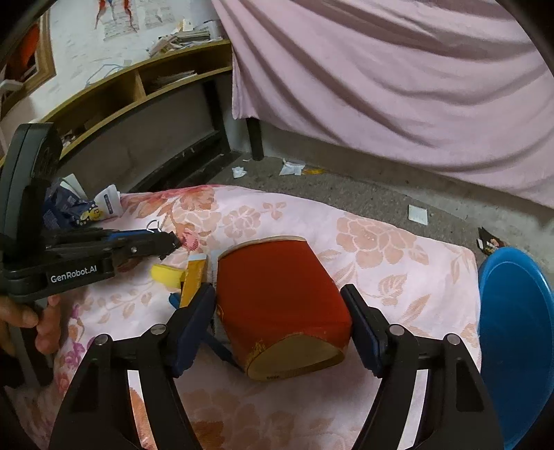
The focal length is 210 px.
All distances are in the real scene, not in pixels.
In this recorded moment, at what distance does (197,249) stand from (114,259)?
0.07 meters

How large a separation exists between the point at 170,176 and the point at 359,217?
1139 millimetres

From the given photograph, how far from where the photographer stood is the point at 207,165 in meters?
1.23

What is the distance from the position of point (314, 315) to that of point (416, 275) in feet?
0.29

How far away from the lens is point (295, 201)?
19.2 cm

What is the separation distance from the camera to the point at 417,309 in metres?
0.11

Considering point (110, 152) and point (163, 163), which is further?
point (163, 163)

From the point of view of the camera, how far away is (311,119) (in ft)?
2.47

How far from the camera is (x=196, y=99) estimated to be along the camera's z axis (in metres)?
1.01

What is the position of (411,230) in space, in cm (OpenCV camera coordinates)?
(55.3, -0.1, 73.7)

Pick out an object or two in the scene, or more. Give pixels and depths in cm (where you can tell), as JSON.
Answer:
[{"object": "yellow cap", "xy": [166, 275], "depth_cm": 14.6}, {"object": "yellow-orange carton", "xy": [193, 280], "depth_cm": 14.1}, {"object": "wooden shelf", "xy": [138, 83], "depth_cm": 46.3}, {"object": "red squashed paper cup", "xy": [280, 297], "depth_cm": 9.9}, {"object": "blue plastic basin", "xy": [515, 332]}]

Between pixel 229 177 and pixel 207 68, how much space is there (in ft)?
1.97

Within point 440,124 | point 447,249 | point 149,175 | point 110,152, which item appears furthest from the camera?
point 149,175

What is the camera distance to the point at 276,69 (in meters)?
0.65

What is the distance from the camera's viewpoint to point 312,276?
0.361ft

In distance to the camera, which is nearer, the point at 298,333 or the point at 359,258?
the point at 298,333

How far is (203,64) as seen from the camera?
73.3 cm

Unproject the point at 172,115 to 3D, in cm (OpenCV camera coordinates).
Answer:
(-55.7, -63.1, 94.4)
